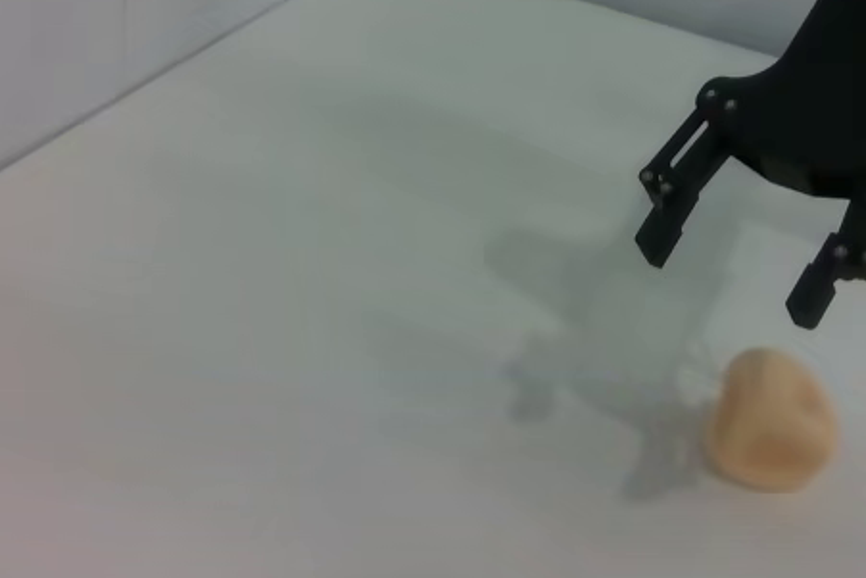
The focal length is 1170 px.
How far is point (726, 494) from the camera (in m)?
0.501
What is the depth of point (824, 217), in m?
0.723
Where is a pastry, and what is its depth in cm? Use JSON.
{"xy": [772, 417], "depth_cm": 49.5}
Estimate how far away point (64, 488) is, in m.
0.436
